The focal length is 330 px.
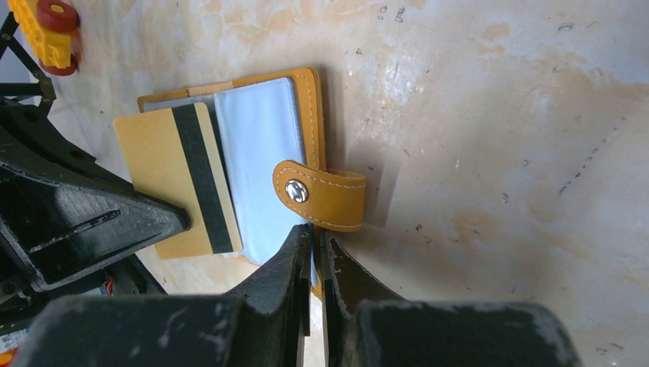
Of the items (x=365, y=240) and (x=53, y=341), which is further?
(x=365, y=240)

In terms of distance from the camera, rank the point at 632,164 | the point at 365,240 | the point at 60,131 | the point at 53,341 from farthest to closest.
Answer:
the point at 60,131 → the point at 365,240 → the point at 632,164 → the point at 53,341

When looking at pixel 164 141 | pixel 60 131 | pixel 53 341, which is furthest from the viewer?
pixel 60 131

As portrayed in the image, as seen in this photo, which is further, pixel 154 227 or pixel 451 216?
pixel 154 227

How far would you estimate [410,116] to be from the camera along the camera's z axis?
114mm

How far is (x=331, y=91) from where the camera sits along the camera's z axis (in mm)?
133

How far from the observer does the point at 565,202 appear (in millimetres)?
91

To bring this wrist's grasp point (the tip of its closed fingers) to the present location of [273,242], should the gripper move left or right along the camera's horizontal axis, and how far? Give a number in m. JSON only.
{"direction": "left", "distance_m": 0.022}

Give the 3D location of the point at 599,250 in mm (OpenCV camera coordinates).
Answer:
(74, 17, 88)

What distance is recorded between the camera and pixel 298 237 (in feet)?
0.403

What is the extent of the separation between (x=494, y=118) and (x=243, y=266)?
165 millimetres

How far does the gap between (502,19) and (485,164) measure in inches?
1.61

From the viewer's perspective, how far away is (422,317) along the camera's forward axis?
0.032 metres

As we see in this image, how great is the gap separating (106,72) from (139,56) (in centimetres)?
7.0

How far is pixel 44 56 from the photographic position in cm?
28.4

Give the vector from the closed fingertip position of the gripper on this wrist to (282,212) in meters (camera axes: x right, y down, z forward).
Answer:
(-0.016, -0.008, 0.007)

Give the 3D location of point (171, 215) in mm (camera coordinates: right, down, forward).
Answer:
(-85, 16, 183)

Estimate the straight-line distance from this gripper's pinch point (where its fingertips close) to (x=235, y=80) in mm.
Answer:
85

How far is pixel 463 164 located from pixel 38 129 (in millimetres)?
227

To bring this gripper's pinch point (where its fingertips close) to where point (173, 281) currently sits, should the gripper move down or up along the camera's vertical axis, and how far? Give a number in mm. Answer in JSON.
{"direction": "down", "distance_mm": 64}

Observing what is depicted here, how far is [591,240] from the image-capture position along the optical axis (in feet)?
0.291

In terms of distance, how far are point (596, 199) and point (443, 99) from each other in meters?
0.050

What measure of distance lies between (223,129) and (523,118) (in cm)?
13.0

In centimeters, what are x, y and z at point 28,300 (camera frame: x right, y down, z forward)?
(-27.8, 10.8, 30.7)

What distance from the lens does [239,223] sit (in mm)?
183

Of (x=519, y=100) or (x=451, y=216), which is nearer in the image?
(x=519, y=100)

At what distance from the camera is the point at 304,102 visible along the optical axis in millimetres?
131
